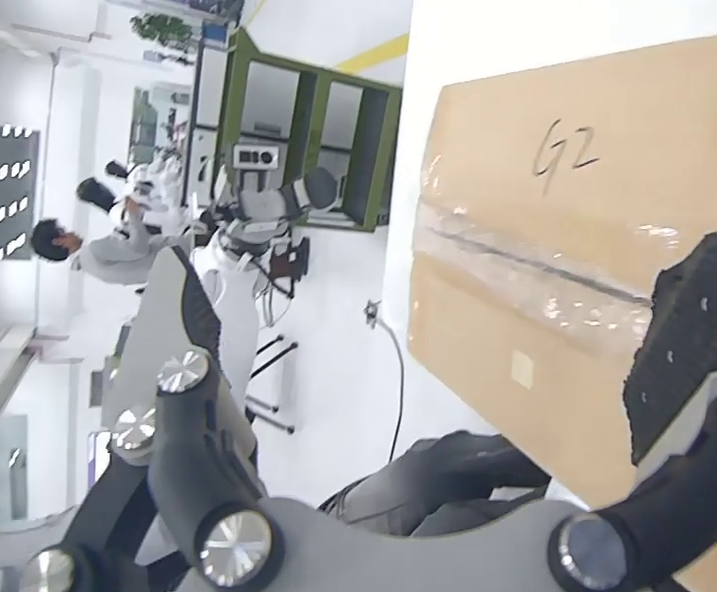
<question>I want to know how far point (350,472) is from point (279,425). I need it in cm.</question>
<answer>roughly 108cm</answer>
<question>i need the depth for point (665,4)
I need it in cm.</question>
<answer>roughly 33cm</answer>
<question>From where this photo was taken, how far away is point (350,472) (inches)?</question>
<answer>roughly 100in</answer>
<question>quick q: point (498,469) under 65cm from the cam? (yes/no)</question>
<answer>no</answer>
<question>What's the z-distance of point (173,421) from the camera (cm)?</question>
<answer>roughly 8cm</answer>
